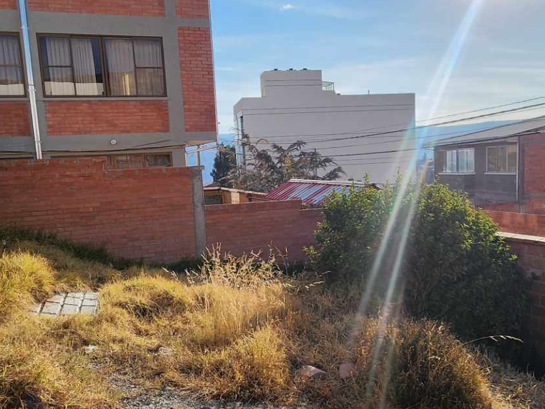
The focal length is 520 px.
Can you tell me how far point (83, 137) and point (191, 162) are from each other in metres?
3.38

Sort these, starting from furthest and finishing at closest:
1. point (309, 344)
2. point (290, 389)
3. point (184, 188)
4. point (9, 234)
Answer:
point (184, 188) > point (9, 234) > point (309, 344) > point (290, 389)

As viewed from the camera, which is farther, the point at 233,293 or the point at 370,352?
the point at 233,293

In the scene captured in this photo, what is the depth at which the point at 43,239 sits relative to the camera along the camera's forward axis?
32.0 ft

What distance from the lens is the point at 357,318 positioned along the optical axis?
6242 millimetres

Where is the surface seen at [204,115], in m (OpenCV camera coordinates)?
(-1.65, -2.14, 12.91)

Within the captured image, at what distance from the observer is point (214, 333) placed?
18.1 feet

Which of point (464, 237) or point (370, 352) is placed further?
point (464, 237)

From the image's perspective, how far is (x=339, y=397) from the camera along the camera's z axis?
4.44 metres

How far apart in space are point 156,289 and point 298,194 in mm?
8497

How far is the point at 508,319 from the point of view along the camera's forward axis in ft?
21.6

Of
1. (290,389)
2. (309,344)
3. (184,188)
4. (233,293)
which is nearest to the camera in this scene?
(290,389)

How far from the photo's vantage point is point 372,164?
186 ft

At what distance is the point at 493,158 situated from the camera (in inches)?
1000

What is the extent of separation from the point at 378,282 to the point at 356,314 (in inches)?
39.0

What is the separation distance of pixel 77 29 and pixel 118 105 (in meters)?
1.79

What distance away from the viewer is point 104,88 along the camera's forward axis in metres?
12.2

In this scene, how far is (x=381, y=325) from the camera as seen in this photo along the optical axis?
5.53m

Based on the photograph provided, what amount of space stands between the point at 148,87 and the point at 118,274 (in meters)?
5.56

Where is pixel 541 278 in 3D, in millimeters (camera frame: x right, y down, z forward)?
(3493, 973, 6618)

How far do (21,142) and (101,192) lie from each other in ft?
8.91

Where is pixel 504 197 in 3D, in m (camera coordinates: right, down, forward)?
(11.09, -0.30, 24.64)

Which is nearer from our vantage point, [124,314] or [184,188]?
[124,314]
